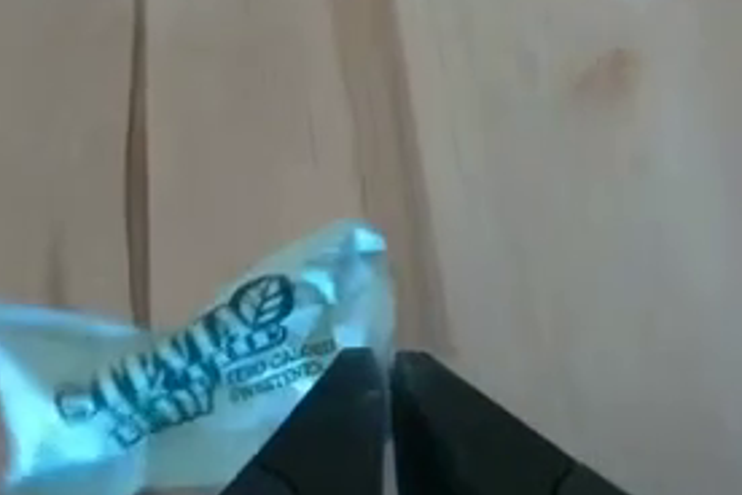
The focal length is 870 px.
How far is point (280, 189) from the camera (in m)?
0.136
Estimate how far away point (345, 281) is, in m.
0.116
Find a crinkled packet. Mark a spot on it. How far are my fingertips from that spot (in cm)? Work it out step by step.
Where the fingertips would meet: at (389, 388), depth ≈ 11.0 cm
Crinkled packet: at (143, 412), depth ≈ 11.4 cm
Ahead = object depth - fingertip depth = 11.4 - 11.0 = 0.4 cm
Right of the fingertips ≈ -3.2 cm
Down from the fingertips ≈ 0.4 cm
Straight-line distance = √(ahead² + right² + down²) = √(0.4² + (-3.2)² + 0.4²) = 3.2 cm
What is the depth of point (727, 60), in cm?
14.2
